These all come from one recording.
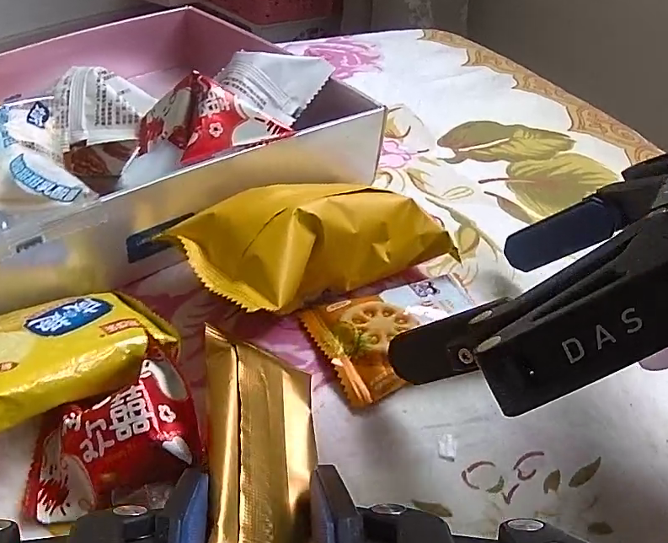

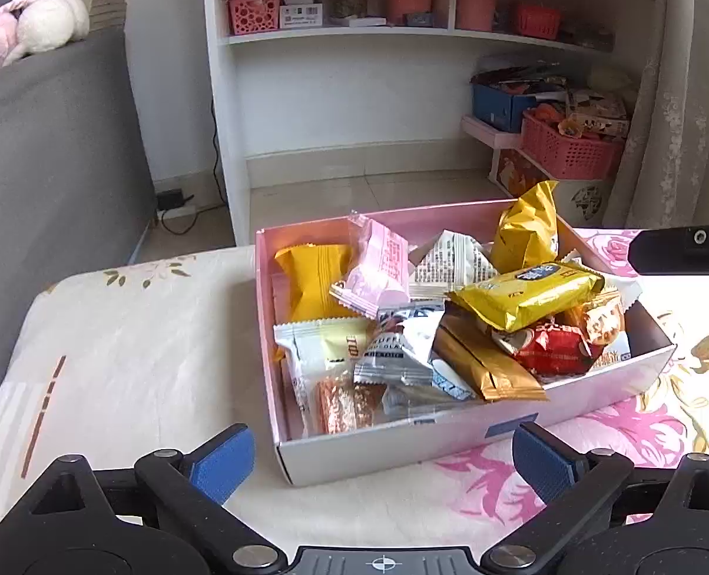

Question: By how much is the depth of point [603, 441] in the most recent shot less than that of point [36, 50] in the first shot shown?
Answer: 119 mm

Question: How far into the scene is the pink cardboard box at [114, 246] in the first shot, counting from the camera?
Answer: 234 mm

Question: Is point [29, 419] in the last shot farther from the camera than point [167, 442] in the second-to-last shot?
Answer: yes

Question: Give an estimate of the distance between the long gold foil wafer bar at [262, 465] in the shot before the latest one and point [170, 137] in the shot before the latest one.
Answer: 176 mm

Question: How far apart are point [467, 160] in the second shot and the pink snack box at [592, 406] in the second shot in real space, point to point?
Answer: 1136 mm

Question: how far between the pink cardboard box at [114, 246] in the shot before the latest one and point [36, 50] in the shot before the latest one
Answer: 199 mm

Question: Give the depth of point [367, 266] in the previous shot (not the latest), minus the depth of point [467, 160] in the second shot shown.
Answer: -1010 mm

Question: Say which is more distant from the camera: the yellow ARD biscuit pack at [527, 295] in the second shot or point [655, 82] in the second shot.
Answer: point [655, 82] in the second shot

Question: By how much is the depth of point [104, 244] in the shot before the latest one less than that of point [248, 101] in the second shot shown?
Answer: 810 mm

